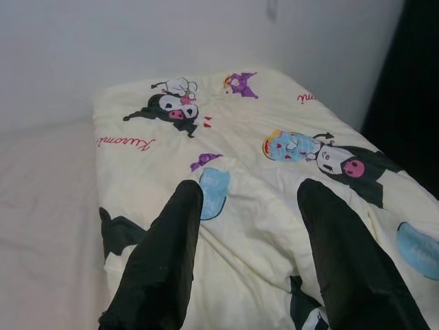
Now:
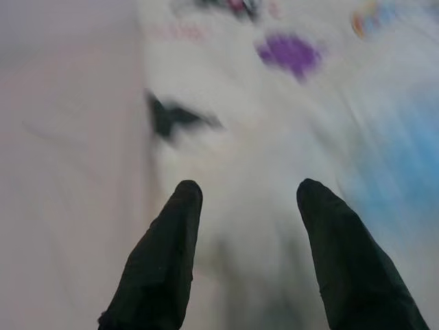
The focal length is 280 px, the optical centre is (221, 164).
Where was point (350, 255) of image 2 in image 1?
on the gripper
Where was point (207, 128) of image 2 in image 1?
hidden
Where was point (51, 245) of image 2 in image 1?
out of view
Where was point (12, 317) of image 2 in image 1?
out of view
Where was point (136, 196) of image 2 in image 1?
[83, 303]
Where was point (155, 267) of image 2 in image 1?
on the gripper
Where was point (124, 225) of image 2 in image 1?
out of view
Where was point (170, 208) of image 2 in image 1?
on the gripper
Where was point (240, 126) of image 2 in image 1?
hidden
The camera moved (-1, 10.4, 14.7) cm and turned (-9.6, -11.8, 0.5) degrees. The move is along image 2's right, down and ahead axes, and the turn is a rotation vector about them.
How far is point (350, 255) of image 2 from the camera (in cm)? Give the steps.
Same point in image 1: it moves with the camera, so can't triangulate
Depth by eye ≈ 6.8 cm
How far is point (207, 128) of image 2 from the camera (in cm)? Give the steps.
Same point in image 1: hidden, so can't triangulate
Depth by eye ≈ 34.7 cm
